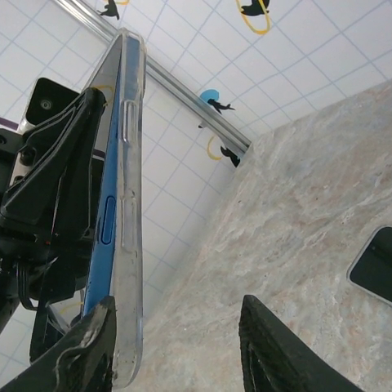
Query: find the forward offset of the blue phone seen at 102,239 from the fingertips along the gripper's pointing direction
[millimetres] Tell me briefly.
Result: Around 39 millimeters forward.
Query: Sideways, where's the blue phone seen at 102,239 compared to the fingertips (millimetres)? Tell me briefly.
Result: Around 31 millimeters left.
